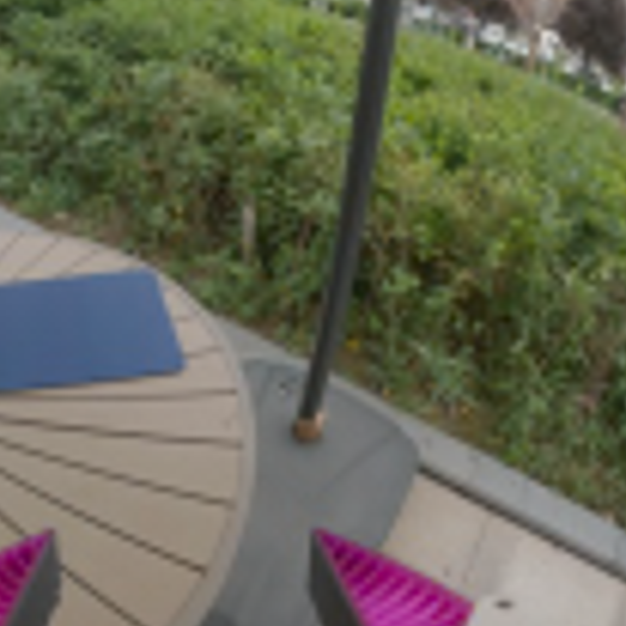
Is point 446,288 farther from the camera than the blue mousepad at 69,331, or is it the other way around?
point 446,288
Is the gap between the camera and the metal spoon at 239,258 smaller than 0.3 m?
I can't find the metal spoon in this picture.
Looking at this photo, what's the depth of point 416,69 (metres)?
1.54 m
